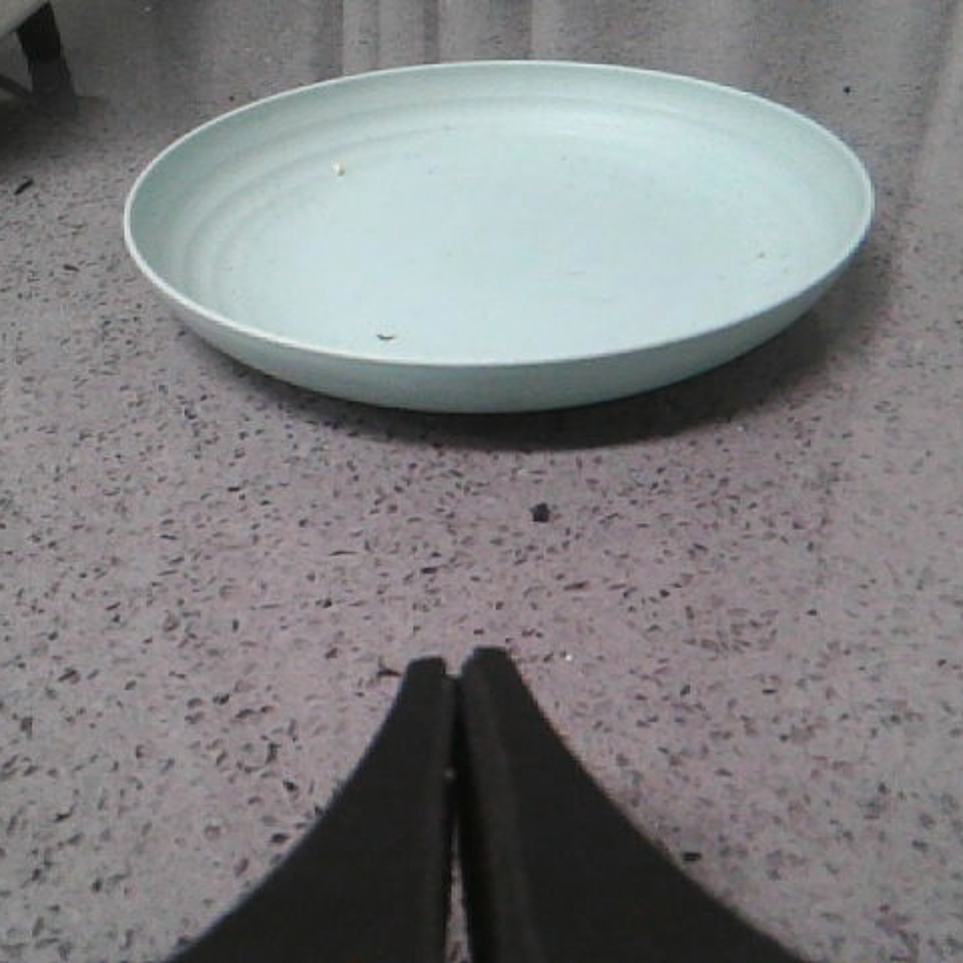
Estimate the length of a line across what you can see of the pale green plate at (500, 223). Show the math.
Real span ≈ 18.4 cm
Edges: (125, 236), (865, 236)
Span in the image = 865 − 125 = 740 px
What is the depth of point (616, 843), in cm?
7.5
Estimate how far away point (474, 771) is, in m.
0.088
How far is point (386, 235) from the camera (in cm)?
29.9
